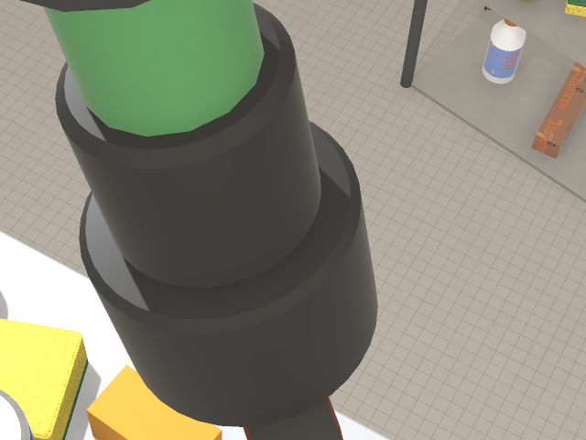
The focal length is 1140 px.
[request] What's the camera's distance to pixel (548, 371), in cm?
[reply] approximately 171.2 cm
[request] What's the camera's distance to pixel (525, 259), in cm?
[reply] approximately 182.5 cm
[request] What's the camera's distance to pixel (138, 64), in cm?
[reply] approximately 22.3 cm
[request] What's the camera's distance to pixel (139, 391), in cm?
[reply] approximately 67.8 cm
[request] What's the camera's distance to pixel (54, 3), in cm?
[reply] approximately 20.0 cm
